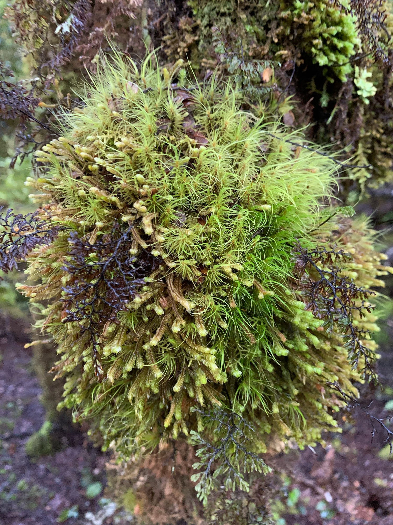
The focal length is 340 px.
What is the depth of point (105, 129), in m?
0.186
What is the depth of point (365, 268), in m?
0.225
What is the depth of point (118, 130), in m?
0.184
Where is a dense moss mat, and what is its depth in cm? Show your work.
Pixel: (194, 269)
Opposite edges: (100, 67), (279, 449)
Apparent span = √((279 - 100)² + (449 - 67)²) = 422 px
Actual span ≈ 23.0 cm
Depth = focal length × actual span / apparent span = 340 × 23.0 / 422 = 18.5 cm
